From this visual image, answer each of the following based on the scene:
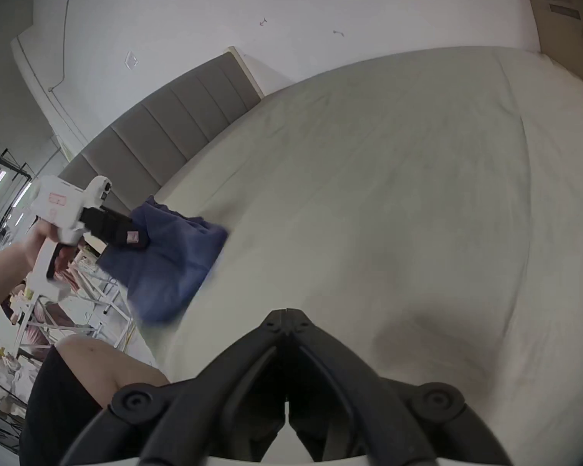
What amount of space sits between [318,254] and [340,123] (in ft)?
0.932

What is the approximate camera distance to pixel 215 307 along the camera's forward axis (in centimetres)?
21.3

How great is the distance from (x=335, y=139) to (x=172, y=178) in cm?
72.2

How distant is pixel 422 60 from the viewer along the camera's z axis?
1.530 ft

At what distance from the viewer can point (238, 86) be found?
3.281ft

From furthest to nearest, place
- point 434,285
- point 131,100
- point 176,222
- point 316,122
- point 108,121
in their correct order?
point 108,121, point 131,100, point 316,122, point 176,222, point 434,285

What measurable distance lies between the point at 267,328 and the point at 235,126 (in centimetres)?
92.8

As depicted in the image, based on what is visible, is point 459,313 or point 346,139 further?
point 346,139

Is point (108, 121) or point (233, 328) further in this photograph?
point (108, 121)

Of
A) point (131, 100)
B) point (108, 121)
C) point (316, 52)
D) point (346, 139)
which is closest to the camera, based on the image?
point (346, 139)

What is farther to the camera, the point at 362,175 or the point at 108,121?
the point at 108,121

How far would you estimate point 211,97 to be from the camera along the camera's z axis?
0.890m

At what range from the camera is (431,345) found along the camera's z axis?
0.107m

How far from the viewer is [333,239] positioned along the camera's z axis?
0.663 feet

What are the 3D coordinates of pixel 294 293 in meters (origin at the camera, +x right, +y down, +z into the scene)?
(0.003, 0.052, 0.182)

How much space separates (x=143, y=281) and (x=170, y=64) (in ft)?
5.906

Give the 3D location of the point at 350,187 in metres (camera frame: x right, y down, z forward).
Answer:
(0.067, -0.052, 0.239)

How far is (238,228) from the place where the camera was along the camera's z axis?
11.40 inches

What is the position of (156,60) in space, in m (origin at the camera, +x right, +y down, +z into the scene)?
(-1.087, -1.385, 1.160)

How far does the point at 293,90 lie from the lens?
82.5 centimetres

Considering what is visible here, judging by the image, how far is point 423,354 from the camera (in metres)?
0.106

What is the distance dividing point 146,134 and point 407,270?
972 mm

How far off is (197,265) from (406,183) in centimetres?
25.9
